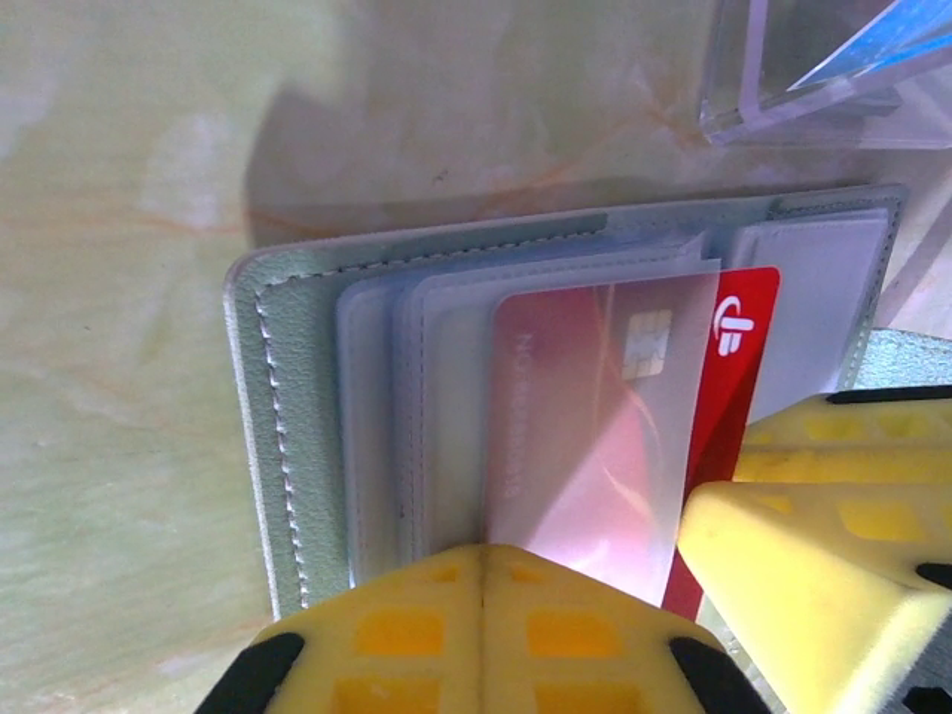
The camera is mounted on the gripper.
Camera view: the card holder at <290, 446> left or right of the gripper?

left

